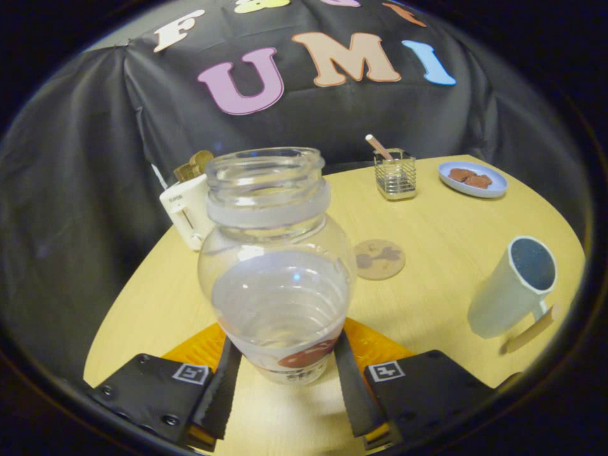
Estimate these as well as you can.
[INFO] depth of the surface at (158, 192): 65.0 cm
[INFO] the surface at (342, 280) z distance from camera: 7.8 cm
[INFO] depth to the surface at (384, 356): 7.9 cm
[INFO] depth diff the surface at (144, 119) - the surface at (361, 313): 29.2 cm
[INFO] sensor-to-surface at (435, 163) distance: 51.9 cm
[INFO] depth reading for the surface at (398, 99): 54.4 cm
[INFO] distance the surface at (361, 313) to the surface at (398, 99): 77.2 cm
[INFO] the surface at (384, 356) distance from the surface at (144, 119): 96.8 cm
